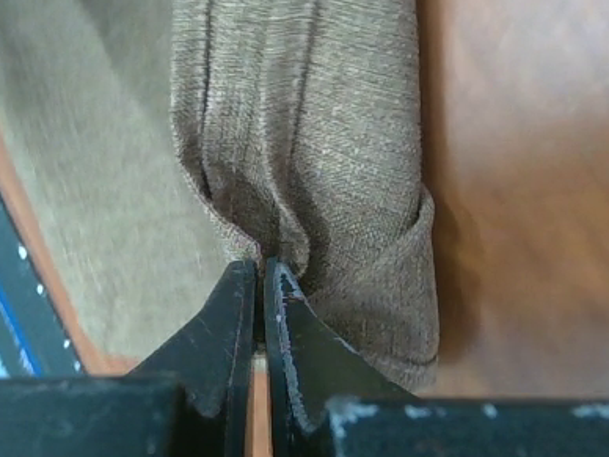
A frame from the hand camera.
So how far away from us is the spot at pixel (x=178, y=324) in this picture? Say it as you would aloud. Two hundred thirty-eight millimetres
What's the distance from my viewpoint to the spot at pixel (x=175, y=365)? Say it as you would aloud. Eighty-six millimetres
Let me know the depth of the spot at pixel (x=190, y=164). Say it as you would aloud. One hundred sixty-four millimetres
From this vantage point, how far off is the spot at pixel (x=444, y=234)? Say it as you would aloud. One hundred fifty-six millimetres
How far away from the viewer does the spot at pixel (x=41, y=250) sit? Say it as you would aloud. Three hundred twenty-eight millimetres
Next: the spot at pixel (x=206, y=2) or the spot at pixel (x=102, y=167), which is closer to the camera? The spot at pixel (x=206, y=2)
